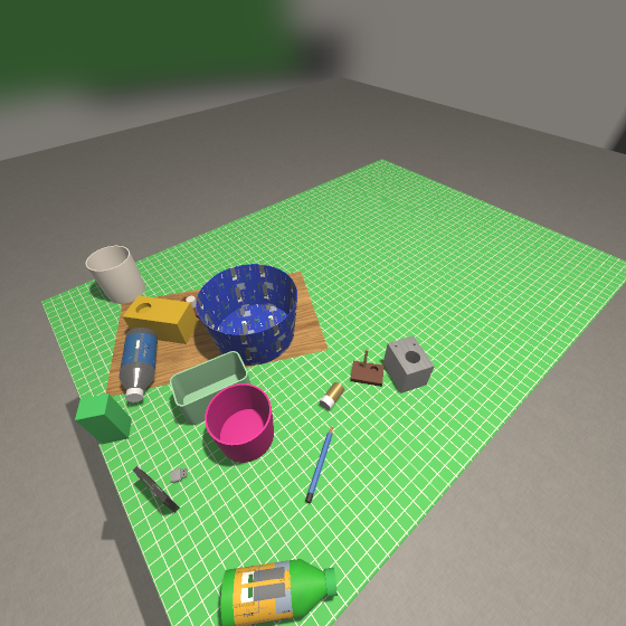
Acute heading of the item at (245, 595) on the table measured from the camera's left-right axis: 7 deg
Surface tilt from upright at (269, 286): 7 deg
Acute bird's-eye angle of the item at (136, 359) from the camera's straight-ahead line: 13 deg
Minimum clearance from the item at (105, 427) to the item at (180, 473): 11 cm
